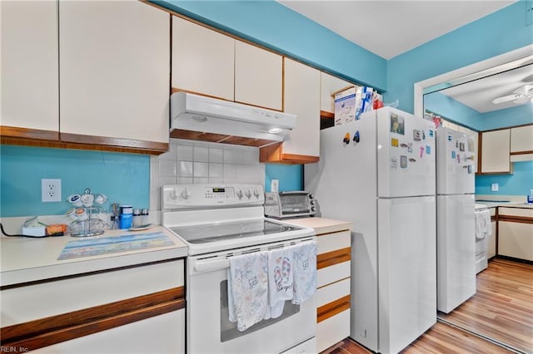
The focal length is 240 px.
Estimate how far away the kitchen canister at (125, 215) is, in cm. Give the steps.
Edge pixels: (126, 205), (125, 229)
Real span ≈ 14.3 cm
Span in the image = √((126 − 125)² + (229 − 205)²) = 24 px
Depth = focal length × real span ÷ span in the image = 240 × 14.3 ÷ 24 = 143.0 cm
